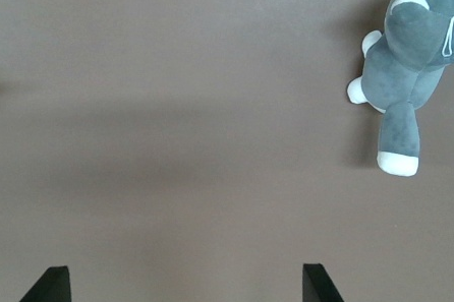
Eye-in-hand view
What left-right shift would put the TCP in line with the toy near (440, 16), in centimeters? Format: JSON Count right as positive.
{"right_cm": 27.3}
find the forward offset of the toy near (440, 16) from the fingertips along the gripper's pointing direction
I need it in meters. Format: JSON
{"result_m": 0.299}
